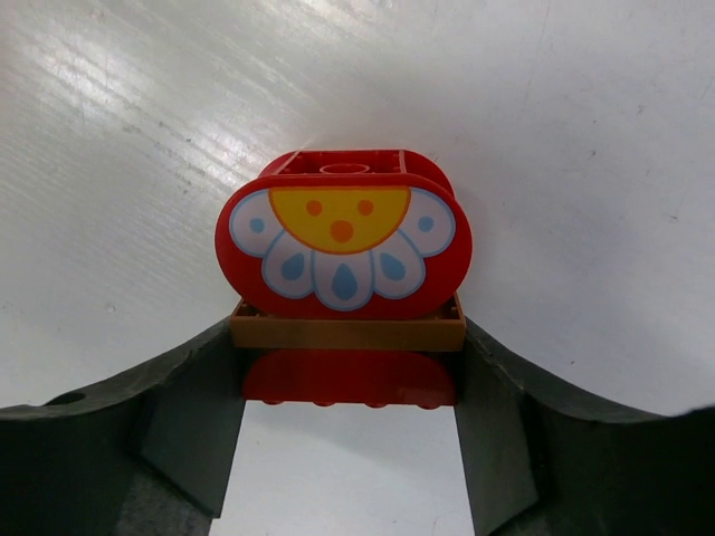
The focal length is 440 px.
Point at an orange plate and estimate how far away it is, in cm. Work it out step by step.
Location: (346, 333)
Edges: (230, 323), (465, 323)
Size in the image = 465 − 230 = 235 px
Physical size ≈ 6.1 cm
Distance from the camera = focal length × physical size ÷ size in the image = 440 × 6.1 ÷ 235 = 11.4 cm
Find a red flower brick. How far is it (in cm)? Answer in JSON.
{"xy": [340, 239], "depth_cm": 10.1}
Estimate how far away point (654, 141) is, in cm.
12.0
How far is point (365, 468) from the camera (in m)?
0.181
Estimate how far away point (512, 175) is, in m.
0.126
